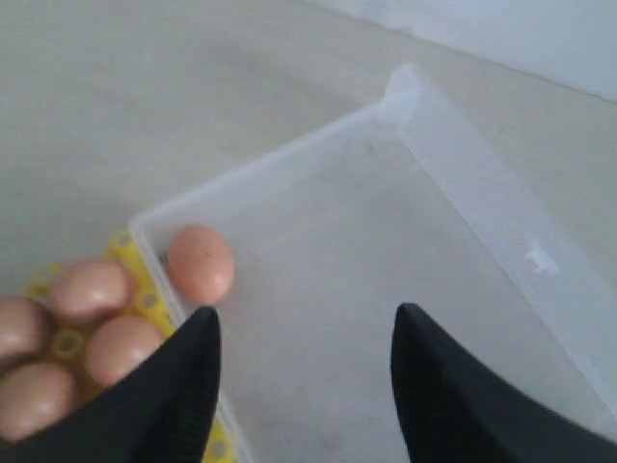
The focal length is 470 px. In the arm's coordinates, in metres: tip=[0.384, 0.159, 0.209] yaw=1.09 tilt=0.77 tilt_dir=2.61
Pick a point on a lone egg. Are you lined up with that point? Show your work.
Lone egg: pixel (201, 262)
Spot straight below the gripper: (279, 390)
Error right in the picture ≈ -0.054 m
Error up in the picture ≈ 0.073 m
Picture right, in the arm's axes = (cos(yaw), sin(yaw)) = (cos(1.09), sin(1.09)) = (0.462, 0.887)
Picture up, in the arm's axes = (-sin(yaw), cos(yaw)) = (-0.887, 0.462)
Move = error right × picture right + error up × picture up = -0.054 × (0.462, 0.887) + 0.073 × (-0.887, 0.462) = (-0.090, -0.014) m
Goal = tip + move = (0.384, 0.159) + (-0.090, -0.014) = (0.294, 0.145) m
Length of the move = √((-0.090)² + (-0.014)²) = 0.091 m
Lined up (within 0.02 m)? 0.091 ≥ 0.02, so no
